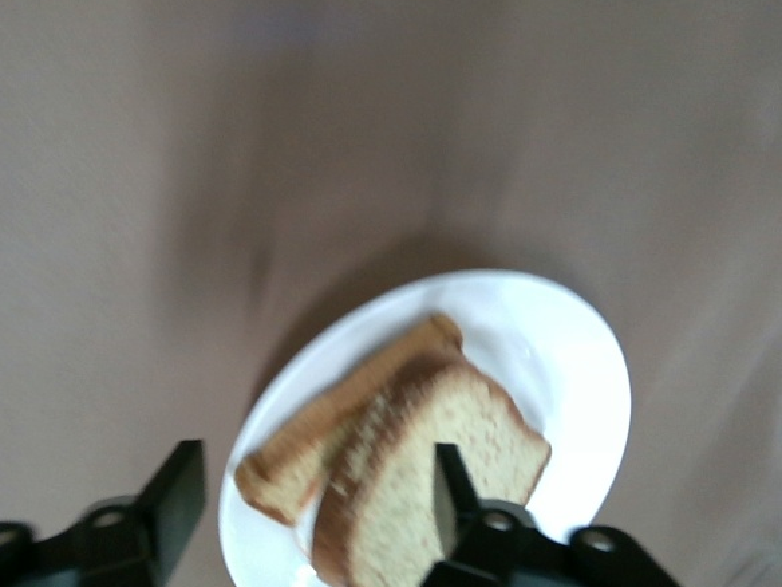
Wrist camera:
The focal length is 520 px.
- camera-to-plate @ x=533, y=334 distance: 258 millimetres
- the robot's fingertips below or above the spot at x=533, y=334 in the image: below
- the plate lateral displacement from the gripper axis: right: 100 millimetres
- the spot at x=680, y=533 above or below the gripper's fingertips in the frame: below
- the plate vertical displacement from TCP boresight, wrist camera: up: 20 millimetres
